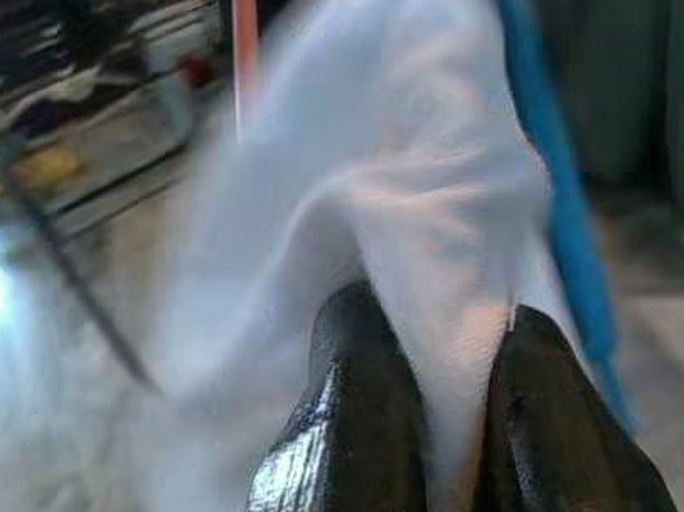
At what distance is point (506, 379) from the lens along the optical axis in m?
0.067

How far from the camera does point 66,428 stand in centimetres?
116.8

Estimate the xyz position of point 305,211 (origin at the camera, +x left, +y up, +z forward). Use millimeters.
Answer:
(5, 6, 98)

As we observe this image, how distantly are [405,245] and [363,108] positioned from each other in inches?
1.38

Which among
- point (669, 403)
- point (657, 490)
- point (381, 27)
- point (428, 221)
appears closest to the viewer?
point (657, 490)

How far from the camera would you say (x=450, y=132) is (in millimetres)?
88

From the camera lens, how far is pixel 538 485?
0.193 ft

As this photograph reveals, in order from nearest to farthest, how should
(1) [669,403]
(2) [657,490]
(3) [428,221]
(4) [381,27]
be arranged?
(2) [657,490]
(3) [428,221]
(4) [381,27]
(1) [669,403]

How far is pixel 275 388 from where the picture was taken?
11.2 cm

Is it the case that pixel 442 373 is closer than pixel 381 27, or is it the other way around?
pixel 442 373

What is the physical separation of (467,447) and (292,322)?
44 millimetres

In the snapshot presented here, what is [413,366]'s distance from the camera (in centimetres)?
7.2

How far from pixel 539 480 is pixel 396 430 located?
0.045 feet

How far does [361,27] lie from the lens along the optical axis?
10.8 centimetres

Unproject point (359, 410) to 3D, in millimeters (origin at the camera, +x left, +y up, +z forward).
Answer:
(-2, -15, 64)

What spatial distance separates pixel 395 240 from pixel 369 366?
0.018 metres

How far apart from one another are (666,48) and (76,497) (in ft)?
3.761

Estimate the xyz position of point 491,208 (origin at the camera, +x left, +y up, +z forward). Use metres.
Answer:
(-0.018, 0.006, 0.082)

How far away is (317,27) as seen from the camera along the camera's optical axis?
115 mm

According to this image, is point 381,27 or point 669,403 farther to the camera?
point 669,403

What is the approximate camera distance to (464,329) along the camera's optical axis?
0.073 meters

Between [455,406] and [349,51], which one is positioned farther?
[349,51]
